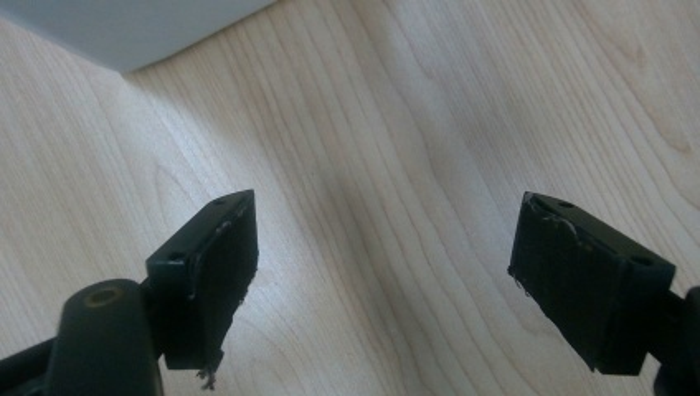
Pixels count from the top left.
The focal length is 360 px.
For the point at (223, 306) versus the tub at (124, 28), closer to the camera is the point at (223, 306).
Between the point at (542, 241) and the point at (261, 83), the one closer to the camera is the point at (542, 241).
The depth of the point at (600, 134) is 16.8 cm.
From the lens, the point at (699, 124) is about 17.0 cm away.
